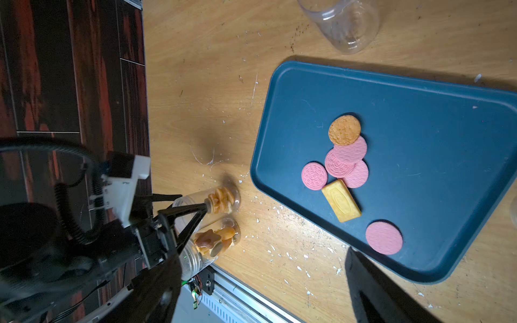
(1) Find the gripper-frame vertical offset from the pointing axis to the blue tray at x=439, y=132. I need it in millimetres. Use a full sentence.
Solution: In the wrist view, the vertical jog that puts the tool tip in line with the blue tray at x=439, y=132 is 21mm up.
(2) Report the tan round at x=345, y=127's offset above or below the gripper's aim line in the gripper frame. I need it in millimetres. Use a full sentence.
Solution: The vertical component of the tan round at x=345, y=127's offset from the gripper axis, in the wrist image, is 12mm up.
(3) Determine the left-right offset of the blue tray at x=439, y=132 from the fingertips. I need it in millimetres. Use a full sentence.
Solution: Seen from the wrist camera, the blue tray at x=439, y=132 is offset from the fingertips by 203mm to the right.
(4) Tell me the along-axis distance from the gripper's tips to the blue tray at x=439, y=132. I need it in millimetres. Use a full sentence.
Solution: The remaining forward travel before the fingers are even with the blue tray at x=439, y=132 is 139mm.
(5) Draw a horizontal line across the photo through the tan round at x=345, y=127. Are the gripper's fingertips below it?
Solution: Yes.
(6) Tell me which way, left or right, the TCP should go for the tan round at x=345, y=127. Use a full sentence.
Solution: The side of the gripper that the tan round at x=345, y=127 is on is the right.
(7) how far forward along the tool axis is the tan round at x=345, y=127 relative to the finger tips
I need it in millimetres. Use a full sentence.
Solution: Along the tool axis, the tan round at x=345, y=127 sits beyond the tool tip by 188mm.
